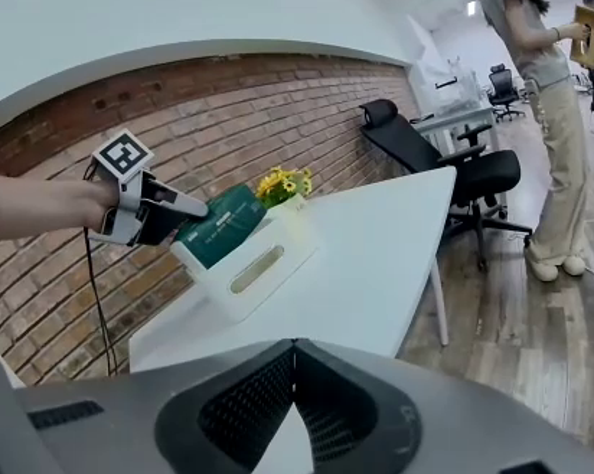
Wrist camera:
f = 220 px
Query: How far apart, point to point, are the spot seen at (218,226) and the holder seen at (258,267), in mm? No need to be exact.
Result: 93 millimeters.
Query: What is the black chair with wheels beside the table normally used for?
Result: It is normally used for sitting at a desk or table while working.
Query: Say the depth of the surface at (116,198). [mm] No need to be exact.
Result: 256 millimeters.
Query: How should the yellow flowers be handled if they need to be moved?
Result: Lift them gently by their base or container so the petals aren't crushed.
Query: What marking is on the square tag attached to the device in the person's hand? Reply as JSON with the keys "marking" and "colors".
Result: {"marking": "square grid-like code", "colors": ["black", "white"]}
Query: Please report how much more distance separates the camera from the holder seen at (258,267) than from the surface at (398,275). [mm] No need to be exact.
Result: 91 millimeters.
